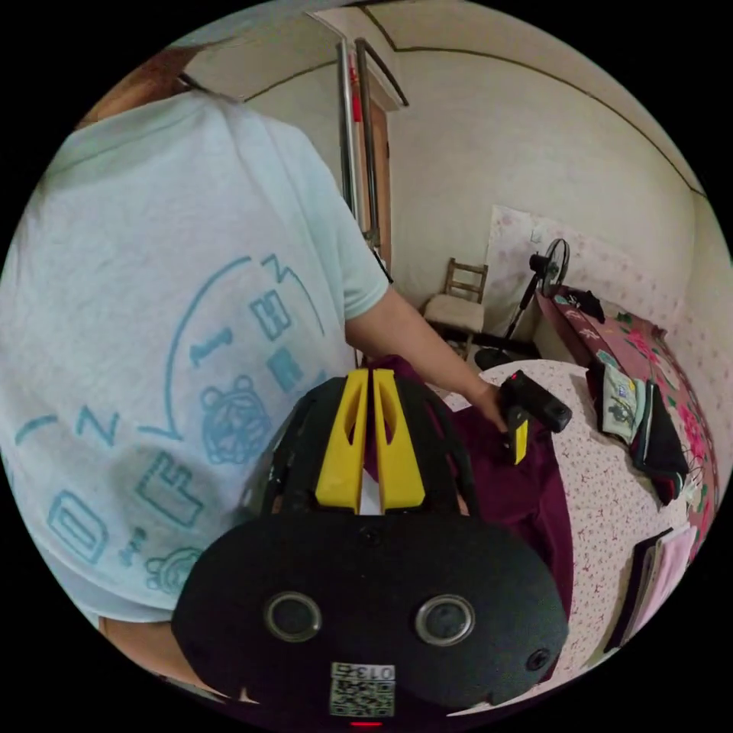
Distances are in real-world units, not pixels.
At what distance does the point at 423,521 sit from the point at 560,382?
91.8 centimetres

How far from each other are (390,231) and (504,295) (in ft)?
3.759

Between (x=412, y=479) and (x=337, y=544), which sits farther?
(x=412, y=479)

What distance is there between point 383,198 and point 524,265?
50.00 inches

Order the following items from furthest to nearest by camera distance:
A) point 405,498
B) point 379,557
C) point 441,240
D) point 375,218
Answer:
point 441,240 → point 375,218 → point 405,498 → point 379,557

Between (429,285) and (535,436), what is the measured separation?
1688 mm

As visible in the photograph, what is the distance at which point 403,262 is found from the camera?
177.7cm

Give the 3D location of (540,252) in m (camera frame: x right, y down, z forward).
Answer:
(1.428, -0.985, 1.255)

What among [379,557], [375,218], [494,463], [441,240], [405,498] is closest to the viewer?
[379,557]

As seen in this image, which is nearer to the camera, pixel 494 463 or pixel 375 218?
pixel 494 463

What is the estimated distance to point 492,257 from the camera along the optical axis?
4.803 feet

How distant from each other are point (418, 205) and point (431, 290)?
30.58 inches

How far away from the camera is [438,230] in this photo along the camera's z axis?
1487mm

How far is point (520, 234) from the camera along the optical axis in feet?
4.081

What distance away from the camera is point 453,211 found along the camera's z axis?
133.0cm

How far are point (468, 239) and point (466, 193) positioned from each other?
0.381 metres

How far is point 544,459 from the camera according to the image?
419 millimetres

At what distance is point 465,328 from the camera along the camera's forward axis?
1.491 meters

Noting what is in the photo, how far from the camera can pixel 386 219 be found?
142.8 cm

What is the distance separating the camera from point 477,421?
0.524m

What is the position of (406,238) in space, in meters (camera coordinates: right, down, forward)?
(0.330, -1.143, 1.619)

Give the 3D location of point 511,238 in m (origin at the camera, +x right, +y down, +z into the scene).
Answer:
(1.158, -1.070, 1.294)

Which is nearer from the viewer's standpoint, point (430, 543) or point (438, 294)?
point (430, 543)
